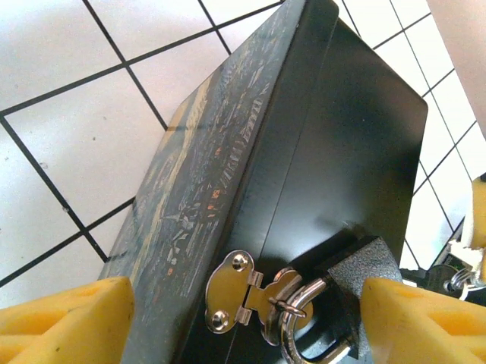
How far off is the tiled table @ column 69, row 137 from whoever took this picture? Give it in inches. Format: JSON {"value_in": 9.0}
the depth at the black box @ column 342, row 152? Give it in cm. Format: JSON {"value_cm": 11.2}
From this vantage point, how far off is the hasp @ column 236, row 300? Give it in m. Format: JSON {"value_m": 0.084}
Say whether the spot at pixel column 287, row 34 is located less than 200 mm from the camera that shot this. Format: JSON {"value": true}
